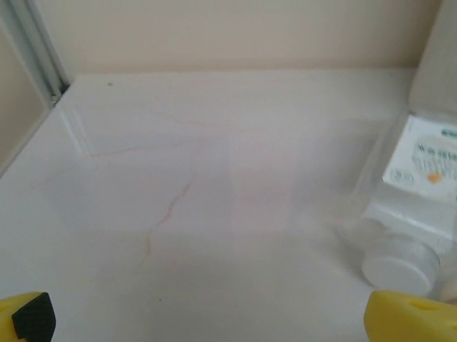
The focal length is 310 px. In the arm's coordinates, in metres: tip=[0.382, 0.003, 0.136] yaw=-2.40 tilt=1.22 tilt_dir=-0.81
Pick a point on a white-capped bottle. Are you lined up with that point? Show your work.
White-capped bottle: pixel (414, 216)
Spot straight below the gripper: below the image
Error right in the image ≈ 0.121 m
Error up in the image ≈ 0.079 m
Image right, in the arm's axes = (cos(yaw), sin(yaw)) = (cos(-2.40), sin(-2.40)) = (-0.737, -0.675)
Image up, in the arm's axes = (-sin(yaw), cos(yaw)) = (0.675, -0.737)
Move = error right · image right + error up · image up = 0.121 · (-0.737, -0.675) + 0.079 · (0.675, -0.737) = (-0.036, -0.140) m
Goal = tip + move = (0.382, 0.003) + (-0.036, -0.140) = (0.346, -0.137) m
Length of the move = √((-0.036)² + (-0.140)²) = 0.145 m
Lined up (within 0.02 m)? 0.145 ≥ 0.02, so no
